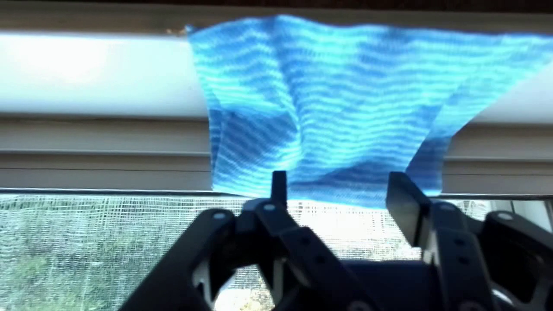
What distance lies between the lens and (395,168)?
0.20 metres

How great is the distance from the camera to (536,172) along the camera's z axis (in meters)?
0.24

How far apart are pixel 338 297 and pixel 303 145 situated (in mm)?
113

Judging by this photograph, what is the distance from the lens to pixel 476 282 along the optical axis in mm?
77

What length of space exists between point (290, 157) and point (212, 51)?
0.07 meters

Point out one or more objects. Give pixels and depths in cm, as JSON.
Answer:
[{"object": "blue cloth", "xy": [337, 103], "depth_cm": 16.1}]

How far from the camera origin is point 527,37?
143 millimetres

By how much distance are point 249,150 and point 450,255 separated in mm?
115

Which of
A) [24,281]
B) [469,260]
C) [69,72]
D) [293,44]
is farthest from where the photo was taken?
[24,281]

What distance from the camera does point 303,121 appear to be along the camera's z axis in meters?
0.17

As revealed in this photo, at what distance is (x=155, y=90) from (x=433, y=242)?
161mm

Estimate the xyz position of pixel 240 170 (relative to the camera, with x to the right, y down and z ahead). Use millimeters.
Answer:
(-21, 8, 183)

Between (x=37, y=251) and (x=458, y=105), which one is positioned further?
(x=37, y=251)

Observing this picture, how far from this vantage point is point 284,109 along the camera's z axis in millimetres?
164

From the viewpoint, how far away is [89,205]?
25.5 centimetres

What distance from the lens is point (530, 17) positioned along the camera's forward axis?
148 millimetres

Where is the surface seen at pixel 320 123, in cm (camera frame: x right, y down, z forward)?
(2.3, -1.8, 16.9)
